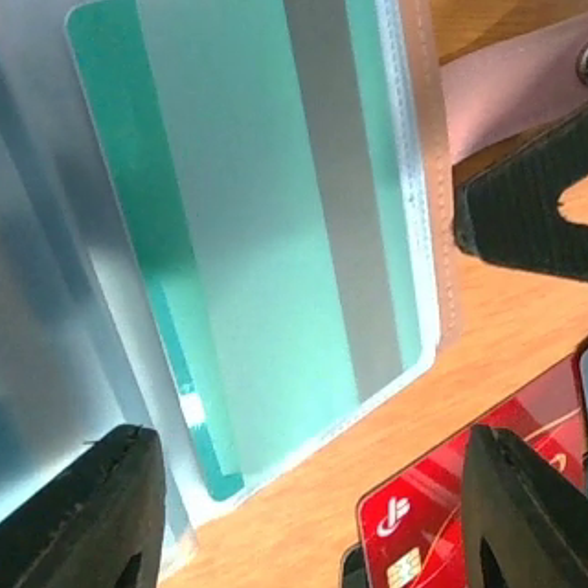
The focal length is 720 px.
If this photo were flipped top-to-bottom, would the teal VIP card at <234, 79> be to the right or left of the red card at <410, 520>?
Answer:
left
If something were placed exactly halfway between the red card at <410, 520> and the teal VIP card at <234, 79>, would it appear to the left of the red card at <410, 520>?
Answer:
yes
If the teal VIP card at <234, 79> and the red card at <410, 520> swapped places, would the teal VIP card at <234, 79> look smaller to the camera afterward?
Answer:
yes
